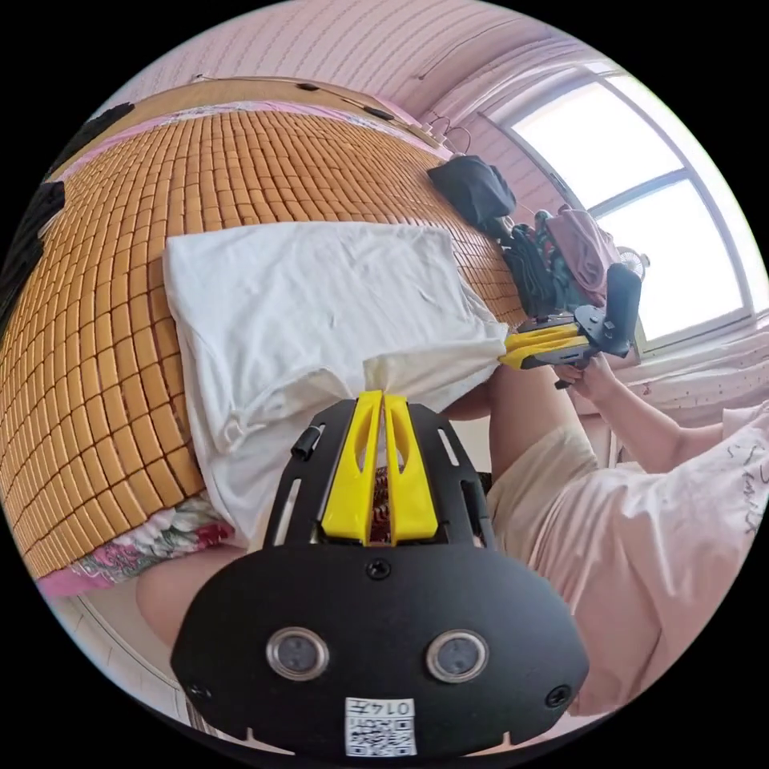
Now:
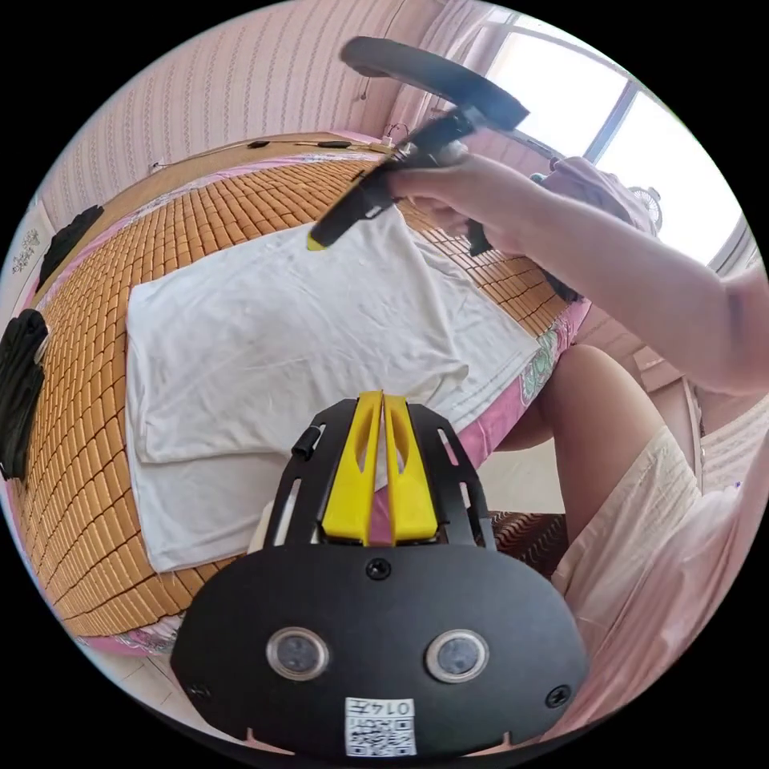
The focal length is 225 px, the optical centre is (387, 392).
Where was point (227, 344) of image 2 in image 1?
[284, 262]
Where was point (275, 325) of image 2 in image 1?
[325, 261]
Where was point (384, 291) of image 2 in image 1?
[405, 265]
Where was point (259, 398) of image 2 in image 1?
[309, 311]
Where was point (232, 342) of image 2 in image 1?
[289, 262]
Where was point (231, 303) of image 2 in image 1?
[287, 230]
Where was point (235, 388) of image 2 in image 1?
[290, 298]
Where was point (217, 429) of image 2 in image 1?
[269, 326]
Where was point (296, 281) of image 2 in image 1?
[343, 233]
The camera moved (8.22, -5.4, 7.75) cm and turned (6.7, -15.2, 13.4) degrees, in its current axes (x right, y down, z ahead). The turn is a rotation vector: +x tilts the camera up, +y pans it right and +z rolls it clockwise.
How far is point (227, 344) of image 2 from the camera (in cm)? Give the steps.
Match in image 1: (284, 262)
Lens distortion: too large to triangulate
Depth by eye ≈ 20.6 cm
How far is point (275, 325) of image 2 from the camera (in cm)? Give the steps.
Match in image 1: (325, 261)
Lens distortion: too large to triangulate
Depth by eye ≈ 22.8 cm
